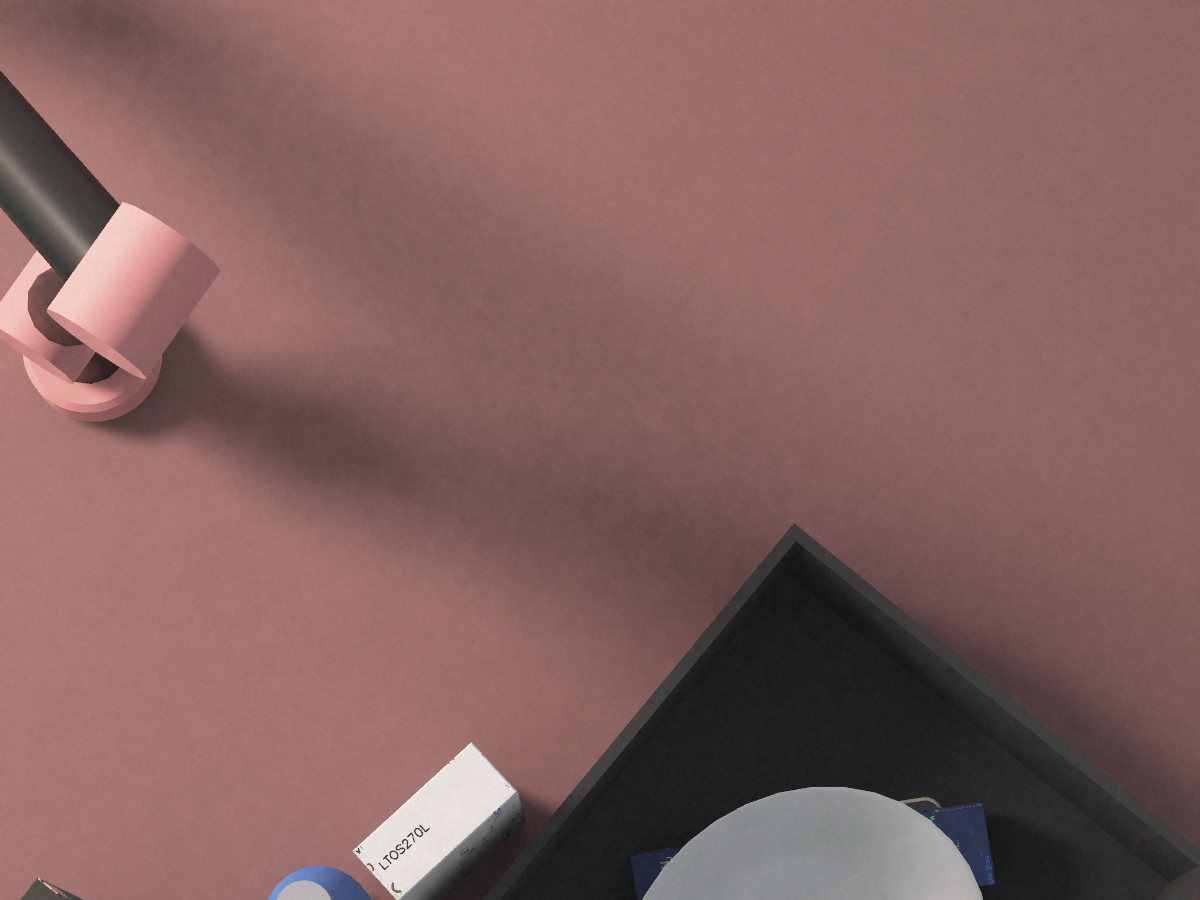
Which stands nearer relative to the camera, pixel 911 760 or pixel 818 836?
pixel 818 836

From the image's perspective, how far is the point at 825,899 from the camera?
6.754 feet

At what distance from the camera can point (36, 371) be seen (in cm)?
219.0

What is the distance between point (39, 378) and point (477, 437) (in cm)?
26.1

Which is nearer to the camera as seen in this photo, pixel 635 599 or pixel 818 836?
pixel 818 836

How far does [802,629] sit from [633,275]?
0.779ft

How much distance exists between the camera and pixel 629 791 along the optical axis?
2.172 metres

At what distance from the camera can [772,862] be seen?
204.4 cm

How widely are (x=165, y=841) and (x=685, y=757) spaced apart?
1.011ft

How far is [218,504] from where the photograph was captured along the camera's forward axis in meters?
2.209

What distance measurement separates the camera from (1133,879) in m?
2.160

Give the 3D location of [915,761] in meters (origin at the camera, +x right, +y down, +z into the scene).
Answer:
(0.185, 0.182, 2.174)

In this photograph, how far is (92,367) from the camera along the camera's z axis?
215.2 centimetres

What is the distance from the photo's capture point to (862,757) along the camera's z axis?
217.5cm

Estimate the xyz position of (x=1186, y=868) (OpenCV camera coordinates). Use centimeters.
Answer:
(32.8, 23.4, 207.8)

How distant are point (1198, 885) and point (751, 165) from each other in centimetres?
51.7
